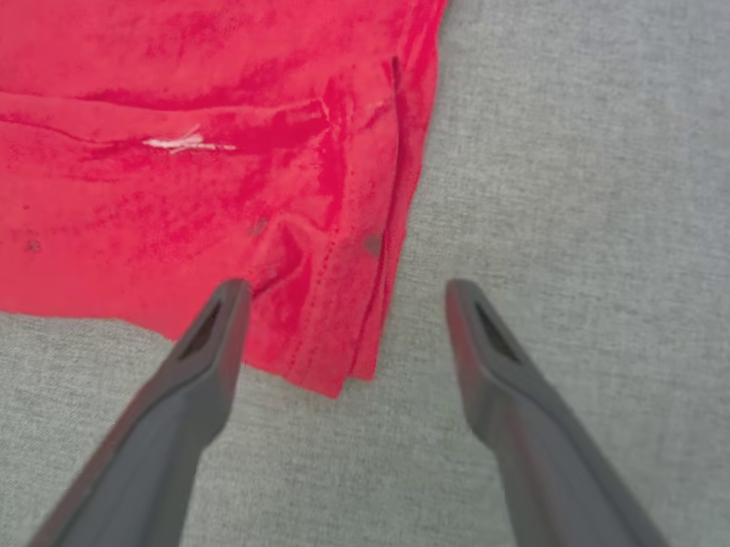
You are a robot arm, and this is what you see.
Q1. Can you tell how far the spot at pixel 70,248 is from the camera?
A1. 14.7 centimetres

Q2. Estimate the true distance between the spot at pixel 418,21 and the spot at pixel 70,248.
A2. 13.3 centimetres

Q3. From where this photo was taken, how far away is the spot at pixel 312,174?
A3. 15.2 centimetres

Q4. Estimate the distance from the camera to the spot at pixel 286,496.
A4. 15.6 centimetres

